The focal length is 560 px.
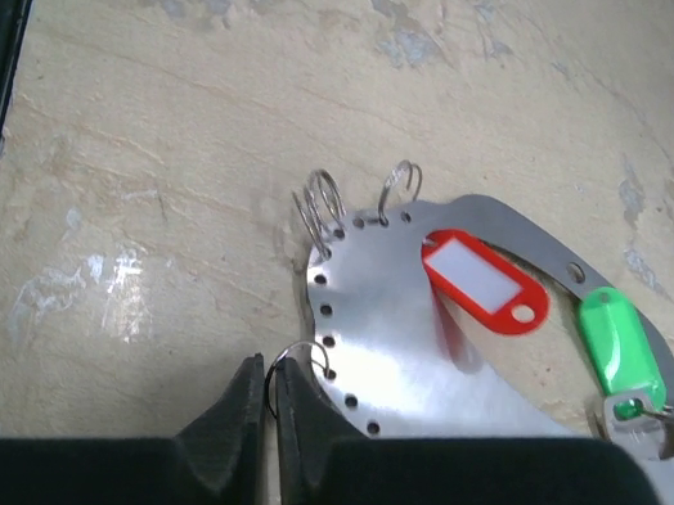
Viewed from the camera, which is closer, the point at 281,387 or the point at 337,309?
the point at 281,387

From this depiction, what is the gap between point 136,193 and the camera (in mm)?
161

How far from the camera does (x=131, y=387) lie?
0.138 meters

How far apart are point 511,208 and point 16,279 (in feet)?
0.558

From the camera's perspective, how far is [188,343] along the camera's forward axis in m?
0.149

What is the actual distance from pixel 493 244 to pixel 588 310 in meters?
0.042

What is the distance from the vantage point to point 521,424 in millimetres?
179

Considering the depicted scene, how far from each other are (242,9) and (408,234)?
0.357 feet

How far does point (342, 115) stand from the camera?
21.1cm

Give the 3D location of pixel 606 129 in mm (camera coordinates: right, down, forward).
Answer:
(129, -60, 285)

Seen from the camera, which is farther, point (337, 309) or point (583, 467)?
point (337, 309)

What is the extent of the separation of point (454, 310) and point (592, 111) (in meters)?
0.155

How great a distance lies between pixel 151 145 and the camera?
0.170 m

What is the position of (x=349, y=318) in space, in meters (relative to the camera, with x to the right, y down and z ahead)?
(0.003, 0.020, 0.169)

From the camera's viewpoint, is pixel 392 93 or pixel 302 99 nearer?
pixel 302 99

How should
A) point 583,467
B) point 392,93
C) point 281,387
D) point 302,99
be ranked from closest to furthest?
point 583,467 → point 281,387 → point 302,99 → point 392,93

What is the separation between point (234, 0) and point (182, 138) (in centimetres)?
7.2

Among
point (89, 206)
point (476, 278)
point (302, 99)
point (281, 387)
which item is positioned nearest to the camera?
point (281, 387)

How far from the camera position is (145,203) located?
0.161m

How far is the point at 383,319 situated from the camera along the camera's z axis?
172 millimetres

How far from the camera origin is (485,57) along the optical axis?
10.51 inches

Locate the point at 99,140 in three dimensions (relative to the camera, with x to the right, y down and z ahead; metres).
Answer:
(-0.072, -0.034, 0.162)

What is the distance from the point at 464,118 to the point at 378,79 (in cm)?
4.1
